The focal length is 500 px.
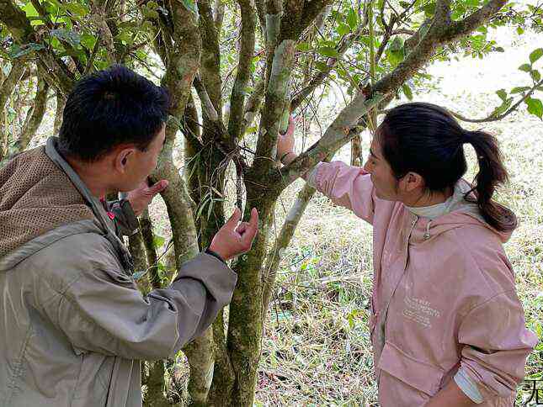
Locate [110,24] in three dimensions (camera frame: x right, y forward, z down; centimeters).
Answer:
(-68, 210, -75)

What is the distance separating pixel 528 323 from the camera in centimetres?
377

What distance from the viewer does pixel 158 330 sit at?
1.11 metres

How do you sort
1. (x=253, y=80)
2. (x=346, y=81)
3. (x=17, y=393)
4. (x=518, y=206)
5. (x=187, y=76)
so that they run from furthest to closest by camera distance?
(x=518, y=206) > (x=253, y=80) > (x=346, y=81) > (x=187, y=76) > (x=17, y=393)

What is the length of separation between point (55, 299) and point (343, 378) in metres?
2.87

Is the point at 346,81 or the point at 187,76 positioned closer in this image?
the point at 187,76

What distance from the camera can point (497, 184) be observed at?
135cm

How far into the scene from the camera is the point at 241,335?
6.18ft

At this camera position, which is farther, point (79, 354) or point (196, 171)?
point (196, 171)

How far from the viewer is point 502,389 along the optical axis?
4.10 ft

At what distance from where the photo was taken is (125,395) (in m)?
1.24

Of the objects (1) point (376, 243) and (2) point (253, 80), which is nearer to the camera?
(1) point (376, 243)

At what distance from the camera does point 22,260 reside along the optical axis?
1058mm

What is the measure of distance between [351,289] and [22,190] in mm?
3776

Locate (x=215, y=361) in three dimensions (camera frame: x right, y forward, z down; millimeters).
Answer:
(-218, 1920, 610)

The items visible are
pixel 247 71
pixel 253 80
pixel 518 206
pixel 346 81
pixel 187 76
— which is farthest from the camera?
pixel 518 206

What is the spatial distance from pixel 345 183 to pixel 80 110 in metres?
1.03

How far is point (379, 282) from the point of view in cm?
163

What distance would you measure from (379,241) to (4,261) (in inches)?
43.1

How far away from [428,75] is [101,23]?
62.5 inches

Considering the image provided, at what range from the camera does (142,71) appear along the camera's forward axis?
570 centimetres

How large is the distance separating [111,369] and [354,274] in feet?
12.0

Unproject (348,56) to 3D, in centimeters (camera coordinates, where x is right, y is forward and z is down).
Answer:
(43, 274, -82)
